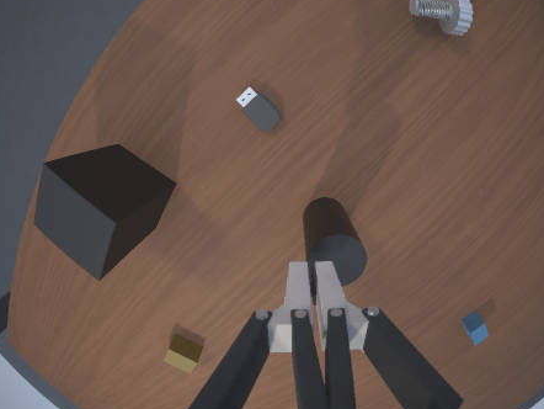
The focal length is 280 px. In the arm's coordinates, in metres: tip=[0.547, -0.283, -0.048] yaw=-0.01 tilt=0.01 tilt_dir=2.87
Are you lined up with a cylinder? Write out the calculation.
Cylinder: at (332, 239)
Spot straight below the gripper: (309, 261)
Offset right in the picture ≈ 0.013 m
Offset up in the picture ≈ 0.015 m
Picture right, in the arm's axes = (cos(yaw), sin(yaw)) = (cos(-0.01), sin(-0.01)) = (1.000, -0.010)
Picture up, in the arm's axes = (-sin(yaw), cos(yaw)) = (0.010, 1.000)
Move = offset right * picture right + offset up * picture up = 0.013 * (1.000, -0.010) + 0.015 * (0.010, 1.000) = (0.013, 0.015) m
Goal = tip + move = (0.547, -0.283) + (0.013, 0.015) = (0.560, -0.268) m
Length of the move = sqrt(0.013^2 + 0.015^2) = 0.01985 m
Lined up (within 0.02 m)? 0.01985 < 0.02, so yes
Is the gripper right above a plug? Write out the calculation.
Plug: at (259, 110)
Spot straight below the gripper: (309, 261)
Offset right in the picture ≈ -0.035 m
Offset up in the picture ≈ 0.089 m
Picture right, in the arm's axes = (cos(yaw), sin(yaw)) = (cos(-0.01), sin(-0.01)) = (1.000, -0.010)
Picture up, in the arm's axes = (-sin(yaw), cos(yaw)) = (0.010, 1.000)
Move = offset right * picture right + offset up * picture up = -0.035 * (1.000, -0.010) + 0.089 * (0.010, 1.000) = (-0.034, 0.089) m
Goal = tip + move = (0.547, -0.283) + (-0.034, 0.089) = (0.513, -0.194) m
Length of the move = sqrt((-0.034)^2 + 0.089^2) = 0.095 m
Lined up (within 0.02 m)? 0.095 >= 0.02, so no
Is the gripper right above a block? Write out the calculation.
Block: at (184, 354)
Spot straight below the gripper: (309, 261)
Offset right in the picture ≈ -0.130 m
Offset up in the picture ≈ -0.154 m
Picture right, in the arm's axes = (cos(yaw), sin(yaw)) = (cos(-0.01), sin(-0.01)) = (1.000, -0.010)
Picture up, in the arm's axes = (-sin(yaw), cos(yaw)) = (0.010, 1.000)
Move = offset right * picture right + offset up * picture up = -0.130 * (1.000, -0.010) + (-0.154) * (0.010, 1.000) = (-0.132, -0.153) m
Goal = tip + move = (0.547, -0.283) + (-0.132, -0.153) = (0.415, -0.436) m
Length of the move = sqrt((-0.132)^2 + (-0.153)^2) = 0.202 m
Lined up (within 0.02 m)? 0.202 >= 0.02, so no
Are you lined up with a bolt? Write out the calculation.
Bolt: at (448, 11)
Spot straight below the gripper: (309, 261)
Offset right in the picture ≈ 0.111 m
Offset up in the picture ≈ 0.175 m
Picture right, in the arm's axes = (cos(yaw), sin(yaw)) = (cos(-0.01), sin(-0.01)) = (1.000, -0.010)
Picture up, in the arm's axes = (-sin(yaw), cos(yaw)) = (0.010, 1.000)
Move = offset right * picture right + offset up * picture up = 0.111 * (1.000, -0.010) + 0.175 * (0.010, 1.000) = (0.113, 0.174) m
Goal = tip + move = (0.547, -0.283) + (0.113, 0.174) = (0.660, -0.109) m
Length of the move = sqrt(0.113^2 + 0.174^2) = 0.207 m
Lined up (within 0.02 m)? 0.207 >= 0.02, so no
